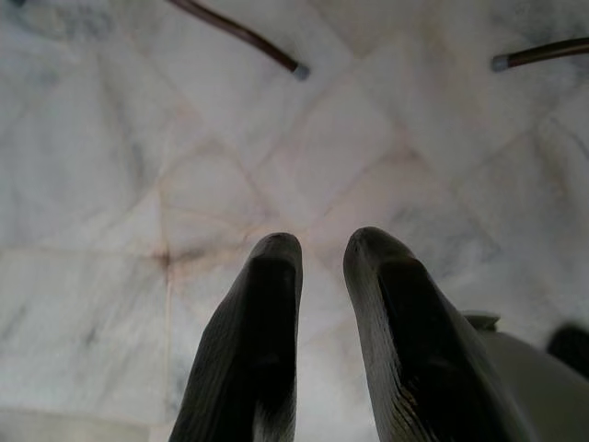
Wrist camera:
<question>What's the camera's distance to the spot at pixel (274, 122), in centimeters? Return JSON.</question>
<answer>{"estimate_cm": 69}</answer>
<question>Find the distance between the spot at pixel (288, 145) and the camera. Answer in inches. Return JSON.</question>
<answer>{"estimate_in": 27}</answer>
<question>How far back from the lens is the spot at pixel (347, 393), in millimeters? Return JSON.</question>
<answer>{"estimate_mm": 642}</answer>
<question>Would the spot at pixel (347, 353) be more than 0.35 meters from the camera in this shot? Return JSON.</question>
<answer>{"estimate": true}</answer>
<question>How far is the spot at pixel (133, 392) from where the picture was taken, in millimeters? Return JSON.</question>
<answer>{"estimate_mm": 711}</answer>
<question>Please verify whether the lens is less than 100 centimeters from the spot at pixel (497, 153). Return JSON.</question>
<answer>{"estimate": true}</answer>
